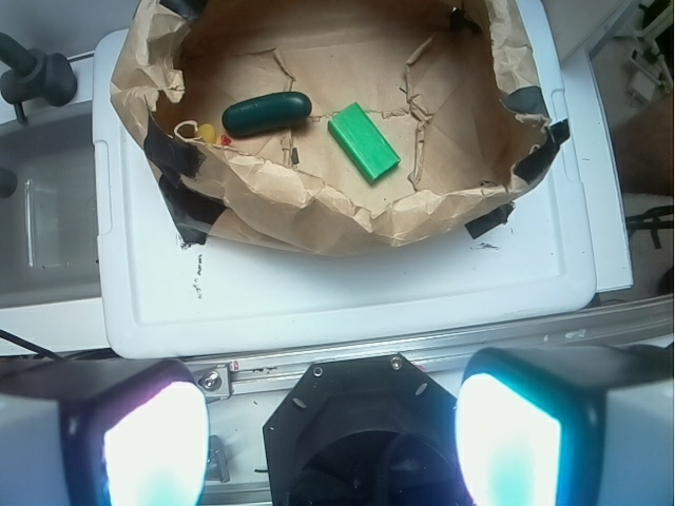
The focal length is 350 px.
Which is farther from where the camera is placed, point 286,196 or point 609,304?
point 609,304

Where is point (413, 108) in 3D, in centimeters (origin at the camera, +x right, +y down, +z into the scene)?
(8.1, -13.1, 29.9)

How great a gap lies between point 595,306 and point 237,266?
0.325 meters

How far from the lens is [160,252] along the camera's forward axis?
0.993ft

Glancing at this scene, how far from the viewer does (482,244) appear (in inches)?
11.89

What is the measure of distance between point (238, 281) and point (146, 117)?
0.148 m

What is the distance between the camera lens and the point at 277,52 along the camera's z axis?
1.001ft

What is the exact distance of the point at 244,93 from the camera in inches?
12.00

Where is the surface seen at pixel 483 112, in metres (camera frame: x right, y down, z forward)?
(0.135, -0.121, 0.281)

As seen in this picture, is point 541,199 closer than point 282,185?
No

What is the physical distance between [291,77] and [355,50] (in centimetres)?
6.4

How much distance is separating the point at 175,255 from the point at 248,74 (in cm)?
17.4

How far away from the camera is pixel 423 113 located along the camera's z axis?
298 mm

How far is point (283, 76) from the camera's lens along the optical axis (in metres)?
0.306

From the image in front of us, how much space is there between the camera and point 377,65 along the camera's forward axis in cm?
30.5

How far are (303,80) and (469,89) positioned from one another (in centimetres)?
14.5

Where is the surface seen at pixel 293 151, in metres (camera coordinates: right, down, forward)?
(-0.023, -0.092, 0.300)

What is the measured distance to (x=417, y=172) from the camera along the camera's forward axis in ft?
0.973

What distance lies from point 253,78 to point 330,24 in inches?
3.34

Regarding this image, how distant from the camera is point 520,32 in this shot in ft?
0.629

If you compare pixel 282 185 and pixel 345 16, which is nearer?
pixel 282 185
